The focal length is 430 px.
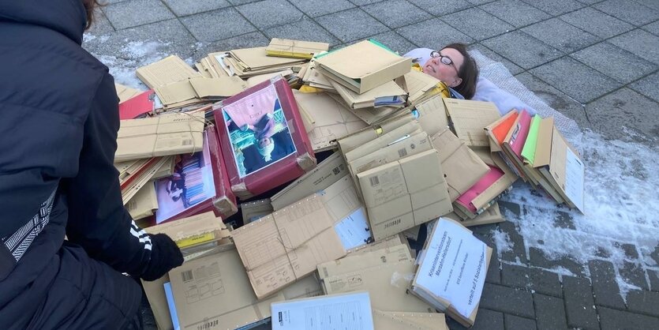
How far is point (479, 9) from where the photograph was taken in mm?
5277

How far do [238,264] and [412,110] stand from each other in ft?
4.84

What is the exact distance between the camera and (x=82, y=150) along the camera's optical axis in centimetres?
125

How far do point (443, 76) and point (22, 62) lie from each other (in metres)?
3.07

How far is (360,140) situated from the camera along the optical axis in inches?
103

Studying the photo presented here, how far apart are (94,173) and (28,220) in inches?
10.1

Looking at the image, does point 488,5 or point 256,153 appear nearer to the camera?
point 256,153

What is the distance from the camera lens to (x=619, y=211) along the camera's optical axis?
2967mm

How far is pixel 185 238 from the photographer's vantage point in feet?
6.97

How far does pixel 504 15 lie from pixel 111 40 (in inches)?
172

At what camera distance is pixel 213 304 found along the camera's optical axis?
7.07 ft

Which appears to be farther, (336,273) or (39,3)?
(336,273)

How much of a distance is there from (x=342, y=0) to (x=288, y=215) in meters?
3.50

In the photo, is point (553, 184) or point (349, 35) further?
point (349, 35)

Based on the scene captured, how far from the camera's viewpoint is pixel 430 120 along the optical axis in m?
2.92

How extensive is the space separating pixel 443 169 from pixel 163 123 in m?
1.72

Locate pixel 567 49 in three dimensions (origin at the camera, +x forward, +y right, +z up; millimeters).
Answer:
(4664, 2571, 1251)

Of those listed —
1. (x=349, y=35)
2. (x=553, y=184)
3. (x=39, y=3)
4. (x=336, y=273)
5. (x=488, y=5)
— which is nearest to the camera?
(x=39, y=3)

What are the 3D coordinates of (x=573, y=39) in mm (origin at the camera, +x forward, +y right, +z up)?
(4859, 2750, 1420)

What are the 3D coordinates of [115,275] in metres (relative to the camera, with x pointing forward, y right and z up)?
(1.54, -0.77, -0.40)

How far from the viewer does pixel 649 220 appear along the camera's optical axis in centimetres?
293

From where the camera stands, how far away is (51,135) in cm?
105

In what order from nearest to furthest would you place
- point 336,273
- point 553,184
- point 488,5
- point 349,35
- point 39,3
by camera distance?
point 39,3
point 336,273
point 553,184
point 349,35
point 488,5
